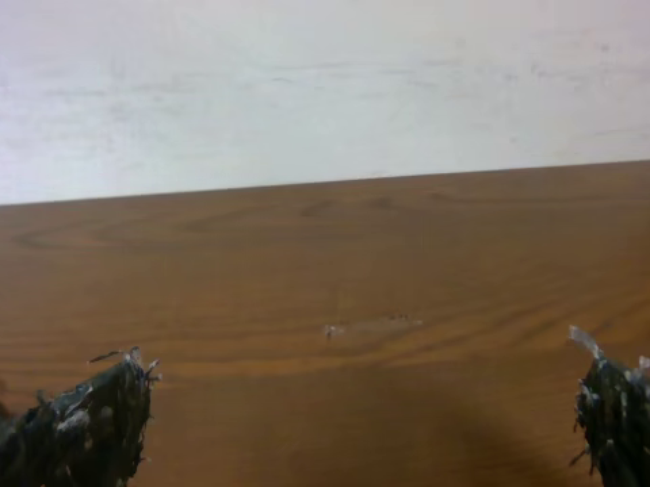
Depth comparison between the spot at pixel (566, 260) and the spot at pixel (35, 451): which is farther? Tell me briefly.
I'd go with the spot at pixel (566, 260).
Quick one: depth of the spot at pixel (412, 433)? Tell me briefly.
Estimated at 27.4 cm.
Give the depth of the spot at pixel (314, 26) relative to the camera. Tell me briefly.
Its depth is about 52.2 cm.
